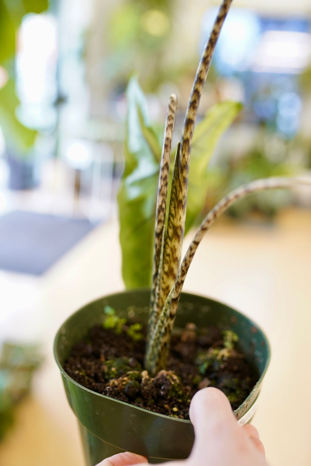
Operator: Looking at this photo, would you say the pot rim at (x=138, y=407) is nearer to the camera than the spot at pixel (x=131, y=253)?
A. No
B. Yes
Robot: B
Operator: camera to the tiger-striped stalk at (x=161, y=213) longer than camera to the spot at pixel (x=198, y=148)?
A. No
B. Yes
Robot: A
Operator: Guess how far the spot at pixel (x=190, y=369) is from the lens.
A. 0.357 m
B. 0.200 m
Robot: A
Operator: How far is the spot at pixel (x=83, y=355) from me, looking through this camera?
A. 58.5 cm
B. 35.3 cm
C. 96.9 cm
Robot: B
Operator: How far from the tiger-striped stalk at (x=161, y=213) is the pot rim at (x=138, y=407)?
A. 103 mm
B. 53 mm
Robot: A
